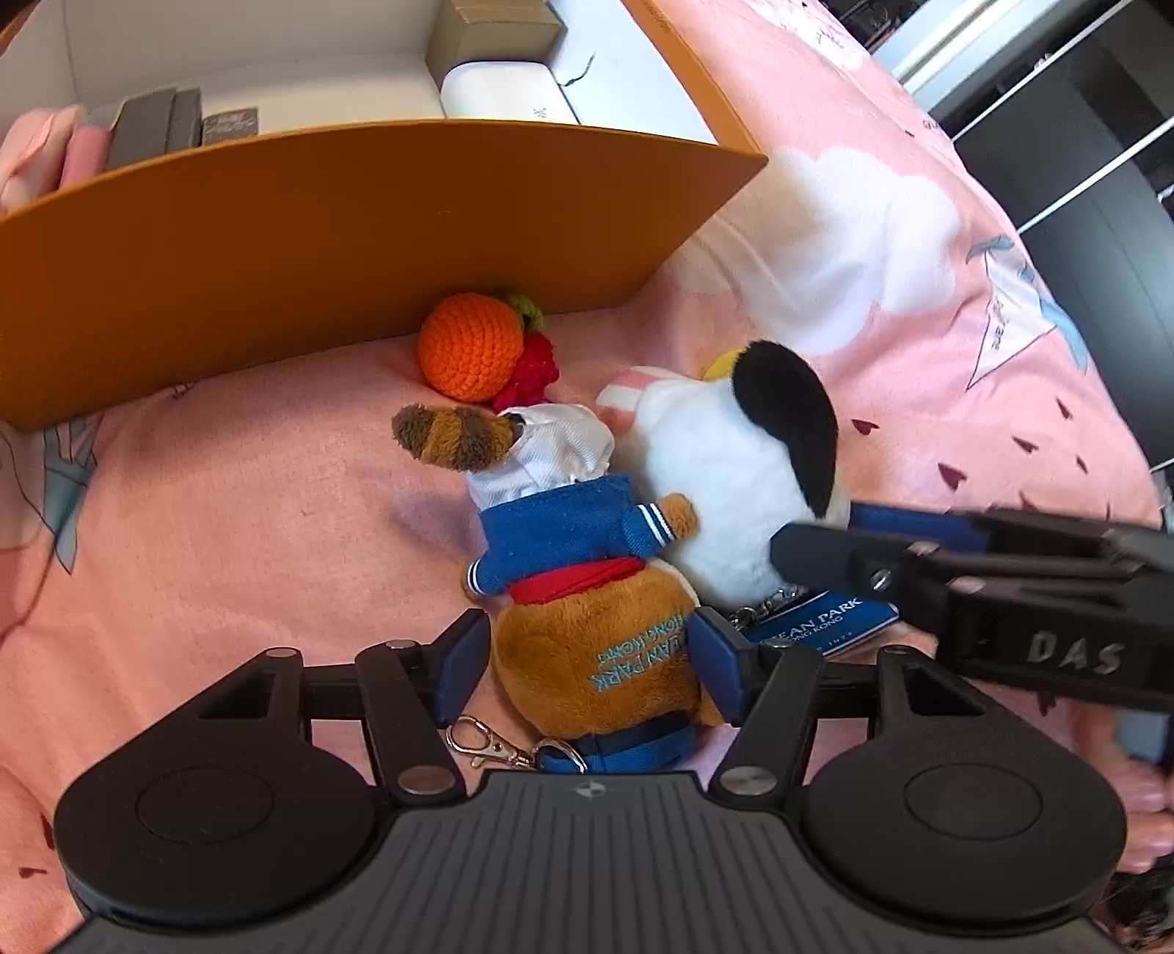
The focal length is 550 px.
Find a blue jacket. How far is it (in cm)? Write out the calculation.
Pixel: (588, 558)
Edge pixels: (485, 550), (661, 510)
Size in pixels = sqrt((661 - 485)^2 + (550 - 510)^2) = 180 px
True size: about 5.1 cm
Depth = focal length * true size / size in pixels = 550 * 5.1 / 180 = 15.6 cm
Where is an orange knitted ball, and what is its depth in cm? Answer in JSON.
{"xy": [470, 346], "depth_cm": 18.9}
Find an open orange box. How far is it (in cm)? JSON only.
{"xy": [331, 243], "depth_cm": 13.9}
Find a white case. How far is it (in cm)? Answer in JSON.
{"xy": [507, 89], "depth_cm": 23.3}
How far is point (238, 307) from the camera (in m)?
0.14
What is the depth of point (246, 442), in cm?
16.7
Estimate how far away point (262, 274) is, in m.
0.14
